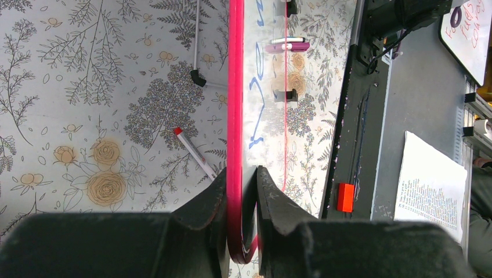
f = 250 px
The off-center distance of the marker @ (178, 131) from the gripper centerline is 9 centimetres left.
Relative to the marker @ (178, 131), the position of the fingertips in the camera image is lower.
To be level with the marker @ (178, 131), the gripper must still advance 13 centimetres.
